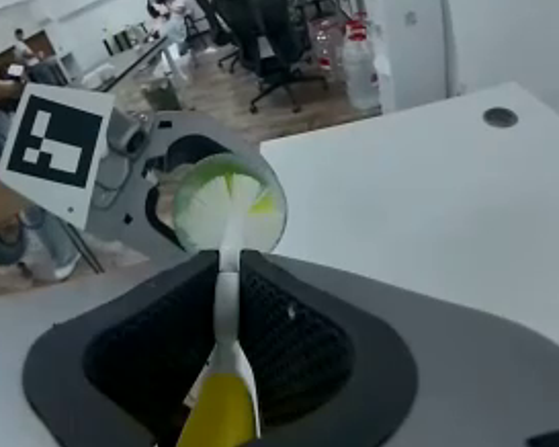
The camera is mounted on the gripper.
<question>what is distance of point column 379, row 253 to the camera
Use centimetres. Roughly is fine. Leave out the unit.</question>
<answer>44</answer>
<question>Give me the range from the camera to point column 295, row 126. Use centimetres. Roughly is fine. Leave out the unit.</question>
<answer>211</answer>
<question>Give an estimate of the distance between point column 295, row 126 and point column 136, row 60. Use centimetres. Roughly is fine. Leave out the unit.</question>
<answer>128</answer>
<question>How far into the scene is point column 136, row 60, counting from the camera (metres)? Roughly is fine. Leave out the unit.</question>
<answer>1.84</answer>
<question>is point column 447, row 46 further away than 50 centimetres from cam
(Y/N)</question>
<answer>Y</answer>
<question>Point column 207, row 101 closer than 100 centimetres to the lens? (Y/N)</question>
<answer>N</answer>
